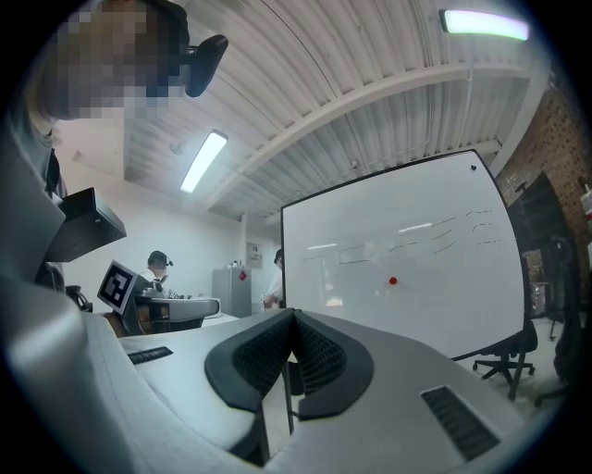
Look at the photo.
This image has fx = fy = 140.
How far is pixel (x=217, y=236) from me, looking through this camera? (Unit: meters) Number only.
3.32
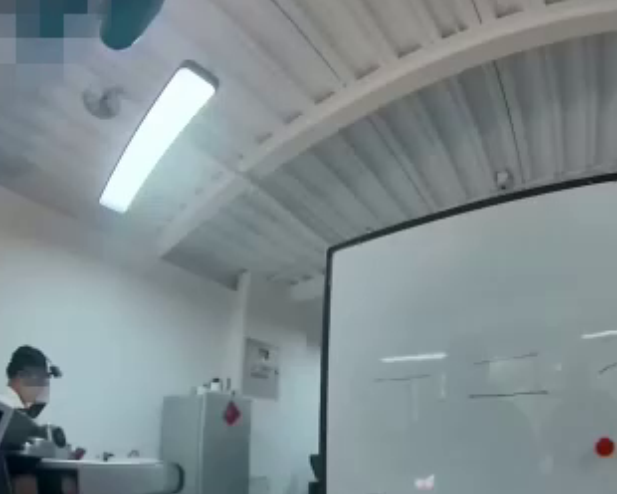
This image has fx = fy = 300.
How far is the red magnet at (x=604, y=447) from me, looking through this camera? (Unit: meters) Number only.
0.29
